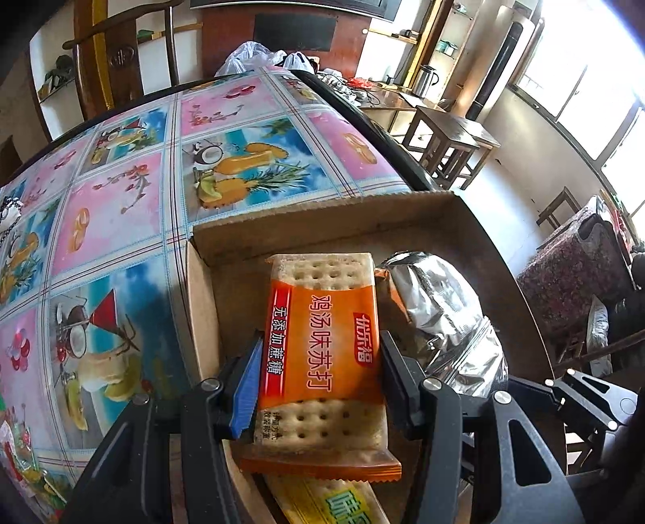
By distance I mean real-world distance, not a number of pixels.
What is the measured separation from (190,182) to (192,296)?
136mm

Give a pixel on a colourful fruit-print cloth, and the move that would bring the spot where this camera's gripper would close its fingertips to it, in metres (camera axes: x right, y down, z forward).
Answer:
(133, 193), offset (-0.178, -0.108, 0.046)

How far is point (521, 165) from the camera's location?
185.2 centimetres

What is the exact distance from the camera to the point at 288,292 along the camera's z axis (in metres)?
0.124

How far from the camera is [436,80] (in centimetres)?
141.2

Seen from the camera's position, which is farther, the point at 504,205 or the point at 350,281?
the point at 504,205

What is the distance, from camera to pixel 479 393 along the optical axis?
0.102 meters

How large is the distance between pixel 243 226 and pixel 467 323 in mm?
146

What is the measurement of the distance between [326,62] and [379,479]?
6.157 ft

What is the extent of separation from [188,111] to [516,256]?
1.924m

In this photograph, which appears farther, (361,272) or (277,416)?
(361,272)

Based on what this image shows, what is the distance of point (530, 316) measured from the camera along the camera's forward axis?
0.445ft

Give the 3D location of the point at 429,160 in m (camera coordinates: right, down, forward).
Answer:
(0.611, -0.629, 1.209)

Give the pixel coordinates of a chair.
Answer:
(109,52)

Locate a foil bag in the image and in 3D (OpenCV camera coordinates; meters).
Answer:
(439, 306), at (0.071, 0.021, 0.137)

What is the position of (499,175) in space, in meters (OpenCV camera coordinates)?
(1.814, -0.979, 1.915)

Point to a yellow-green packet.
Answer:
(334,504)

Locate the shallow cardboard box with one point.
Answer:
[322, 219]

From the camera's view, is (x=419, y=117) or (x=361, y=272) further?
(x=419, y=117)

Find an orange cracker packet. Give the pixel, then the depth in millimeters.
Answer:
[322,350], 106 millimeters

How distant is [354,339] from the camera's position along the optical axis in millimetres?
109

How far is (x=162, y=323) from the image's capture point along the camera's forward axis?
135 mm

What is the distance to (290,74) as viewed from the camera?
0.322 meters
